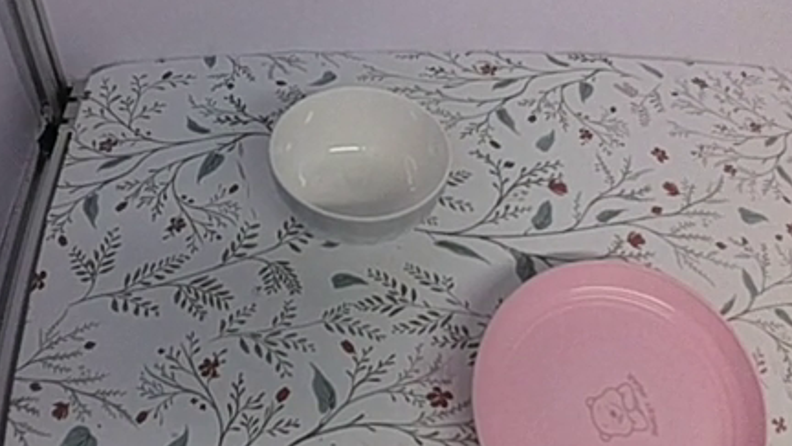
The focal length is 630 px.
How much distance separates the camera from the pink plate? I need it in m.
Answer:
0.359
I'm about to grab the white bowl. How wide is it? I need it in m.
Answer:
0.114
